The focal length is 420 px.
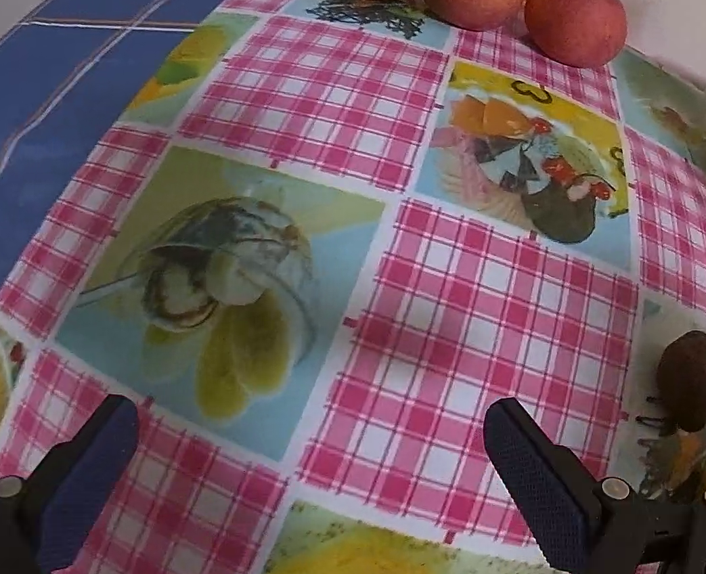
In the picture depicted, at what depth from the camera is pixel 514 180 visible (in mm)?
185

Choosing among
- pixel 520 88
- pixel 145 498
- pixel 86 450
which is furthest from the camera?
pixel 520 88

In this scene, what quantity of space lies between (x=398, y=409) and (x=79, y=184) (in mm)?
193

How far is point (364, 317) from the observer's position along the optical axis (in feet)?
0.525

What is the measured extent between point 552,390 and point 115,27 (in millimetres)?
383

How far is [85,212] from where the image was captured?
175 mm

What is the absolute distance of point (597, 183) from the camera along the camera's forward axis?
0.620 ft

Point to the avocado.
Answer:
(690,387)

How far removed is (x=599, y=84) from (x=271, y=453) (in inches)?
12.08

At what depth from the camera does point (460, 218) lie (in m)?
0.177

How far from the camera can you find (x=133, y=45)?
0.768 ft

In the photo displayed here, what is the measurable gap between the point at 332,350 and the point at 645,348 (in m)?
0.144

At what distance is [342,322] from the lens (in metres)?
0.159

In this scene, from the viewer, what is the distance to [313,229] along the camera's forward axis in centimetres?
17.4

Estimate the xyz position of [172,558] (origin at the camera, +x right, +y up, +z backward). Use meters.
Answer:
(-0.063, -0.101, -0.119)

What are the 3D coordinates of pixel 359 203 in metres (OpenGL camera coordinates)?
(0.003, 0.036, -0.179)

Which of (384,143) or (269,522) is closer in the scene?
(269,522)

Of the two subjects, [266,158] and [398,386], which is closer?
[398,386]
